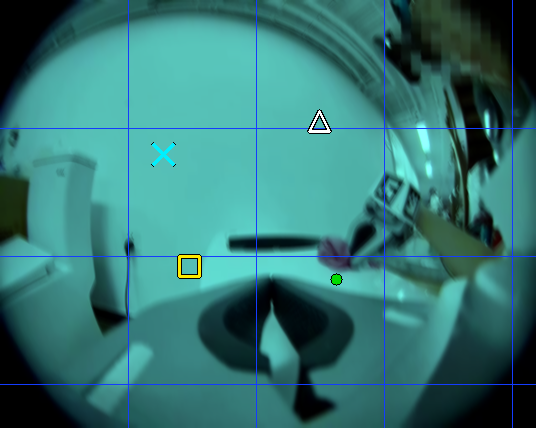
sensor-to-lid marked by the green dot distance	19.7cm.
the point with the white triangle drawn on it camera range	67.5cm.
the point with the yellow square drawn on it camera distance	42.5cm.
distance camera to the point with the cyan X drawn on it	38.7cm.
